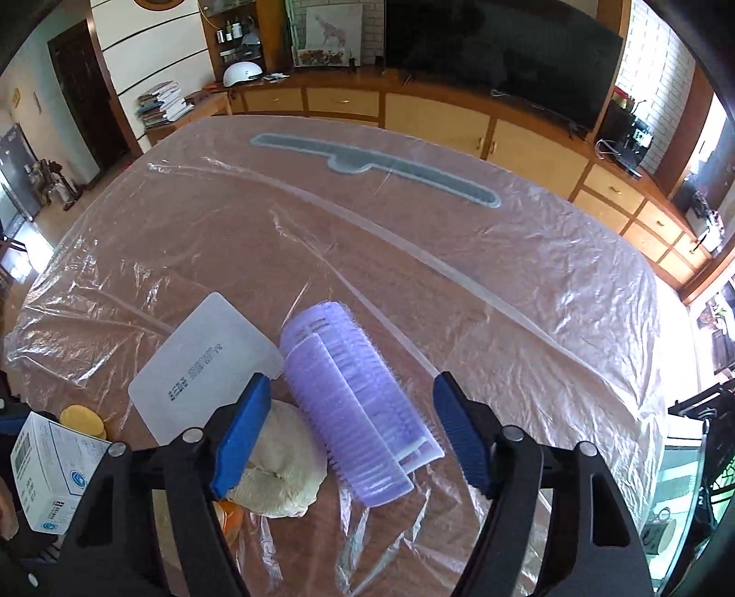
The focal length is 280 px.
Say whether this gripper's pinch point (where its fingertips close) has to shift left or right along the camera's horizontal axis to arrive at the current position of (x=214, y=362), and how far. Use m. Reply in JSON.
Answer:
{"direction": "left", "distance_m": 0.068}

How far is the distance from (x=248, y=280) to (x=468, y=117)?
1.459 meters

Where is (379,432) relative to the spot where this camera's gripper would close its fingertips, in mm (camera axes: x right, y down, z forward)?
(8, 8, -34)

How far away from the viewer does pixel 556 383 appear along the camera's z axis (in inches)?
5.31

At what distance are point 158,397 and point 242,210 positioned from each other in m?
0.158

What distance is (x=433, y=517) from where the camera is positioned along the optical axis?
0.107 metres

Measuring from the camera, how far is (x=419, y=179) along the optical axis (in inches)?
8.71

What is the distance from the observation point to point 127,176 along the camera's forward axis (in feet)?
0.904

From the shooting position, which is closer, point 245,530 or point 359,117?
point 245,530

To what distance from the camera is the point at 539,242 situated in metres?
0.187

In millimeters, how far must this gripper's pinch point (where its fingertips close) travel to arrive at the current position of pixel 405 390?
27

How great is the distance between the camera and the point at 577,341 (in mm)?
147

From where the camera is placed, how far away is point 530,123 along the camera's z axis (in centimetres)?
95.9

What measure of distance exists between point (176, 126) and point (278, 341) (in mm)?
1743

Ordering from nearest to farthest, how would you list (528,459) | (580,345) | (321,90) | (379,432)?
1. (528,459)
2. (379,432)
3. (580,345)
4. (321,90)

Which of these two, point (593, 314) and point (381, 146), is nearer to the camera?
point (593, 314)

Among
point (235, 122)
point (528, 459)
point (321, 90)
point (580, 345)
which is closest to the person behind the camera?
point (528, 459)

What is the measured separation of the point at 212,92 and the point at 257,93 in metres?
0.382

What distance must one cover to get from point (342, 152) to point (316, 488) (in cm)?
26.9

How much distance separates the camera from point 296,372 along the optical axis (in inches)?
4.41

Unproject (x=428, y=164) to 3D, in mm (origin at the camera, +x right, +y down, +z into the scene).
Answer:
(70, -137, 234)

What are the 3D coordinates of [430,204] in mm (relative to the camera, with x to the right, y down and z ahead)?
(60, -83, 205)

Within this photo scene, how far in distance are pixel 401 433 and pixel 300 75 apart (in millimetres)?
1918

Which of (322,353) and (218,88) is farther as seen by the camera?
(218,88)

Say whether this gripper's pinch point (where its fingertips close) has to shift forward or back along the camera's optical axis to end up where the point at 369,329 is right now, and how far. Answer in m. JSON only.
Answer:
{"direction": "forward", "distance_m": 0.027}

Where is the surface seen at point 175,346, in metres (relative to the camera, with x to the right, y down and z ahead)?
(-0.094, 0.019, 0.128)

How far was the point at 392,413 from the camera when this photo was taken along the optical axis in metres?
0.100
